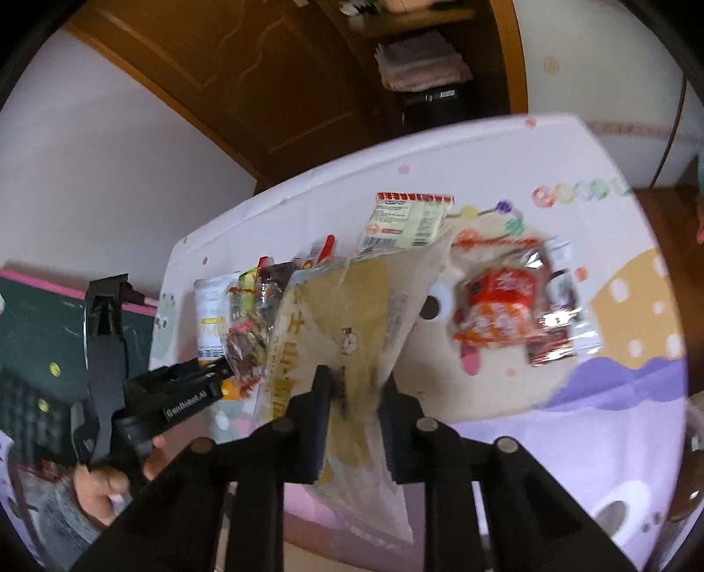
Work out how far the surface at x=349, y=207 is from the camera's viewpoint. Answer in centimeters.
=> 24.3 cm
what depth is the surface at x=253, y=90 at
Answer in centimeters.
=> 87.9 cm
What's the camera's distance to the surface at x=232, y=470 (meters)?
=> 0.063 m
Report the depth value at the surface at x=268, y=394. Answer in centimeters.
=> 13.8 cm
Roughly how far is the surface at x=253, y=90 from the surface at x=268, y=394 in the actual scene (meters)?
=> 1.325 m
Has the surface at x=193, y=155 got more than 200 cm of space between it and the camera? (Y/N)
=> N
